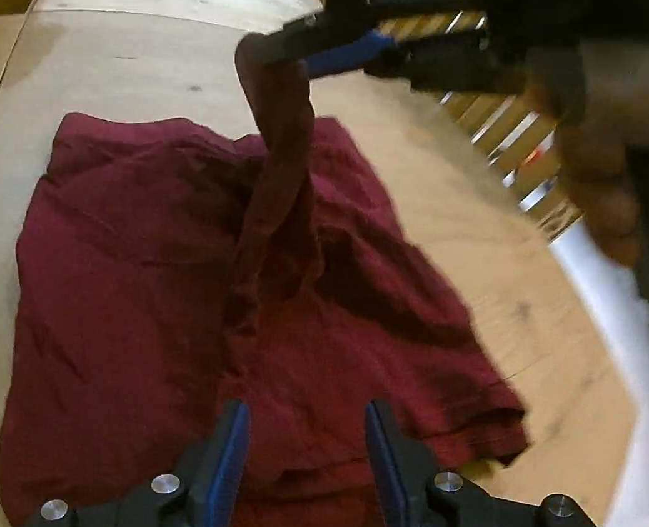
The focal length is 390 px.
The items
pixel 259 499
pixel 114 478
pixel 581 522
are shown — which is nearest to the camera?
pixel 581 522

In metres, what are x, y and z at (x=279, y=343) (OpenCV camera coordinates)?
(-0.023, 0.040, 0.191)

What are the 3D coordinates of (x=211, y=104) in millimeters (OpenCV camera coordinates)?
(-97, -143, 309)

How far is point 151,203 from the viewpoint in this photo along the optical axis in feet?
0.66

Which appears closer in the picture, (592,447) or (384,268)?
(384,268)

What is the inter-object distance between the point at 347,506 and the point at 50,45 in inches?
17.64

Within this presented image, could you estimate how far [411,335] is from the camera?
0.24 m

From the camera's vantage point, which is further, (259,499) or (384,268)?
(384,268)

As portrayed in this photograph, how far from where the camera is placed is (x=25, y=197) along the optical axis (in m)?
0.17

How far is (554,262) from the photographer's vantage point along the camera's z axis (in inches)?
21.51

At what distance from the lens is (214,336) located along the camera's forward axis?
17.5cm

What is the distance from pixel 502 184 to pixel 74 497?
0.69 metres

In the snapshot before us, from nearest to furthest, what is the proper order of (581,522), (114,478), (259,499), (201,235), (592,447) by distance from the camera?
(581,522)
(114,478)
(259,499)
(201,235)
(592,447)

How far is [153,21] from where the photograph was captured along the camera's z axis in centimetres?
37.6

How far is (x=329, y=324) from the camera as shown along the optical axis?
214mm

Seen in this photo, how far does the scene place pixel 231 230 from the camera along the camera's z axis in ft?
0.71

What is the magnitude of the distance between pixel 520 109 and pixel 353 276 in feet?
1.84

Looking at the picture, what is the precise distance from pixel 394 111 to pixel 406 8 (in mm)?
449

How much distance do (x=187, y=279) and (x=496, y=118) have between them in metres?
0.64

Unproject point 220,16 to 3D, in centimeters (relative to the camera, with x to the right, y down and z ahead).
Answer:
(-14.8, -37.5, 47.6)

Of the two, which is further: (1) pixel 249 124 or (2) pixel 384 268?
(1) pixel 249 124

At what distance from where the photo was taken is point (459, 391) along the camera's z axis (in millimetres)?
224

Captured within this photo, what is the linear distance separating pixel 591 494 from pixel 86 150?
51.7 cm
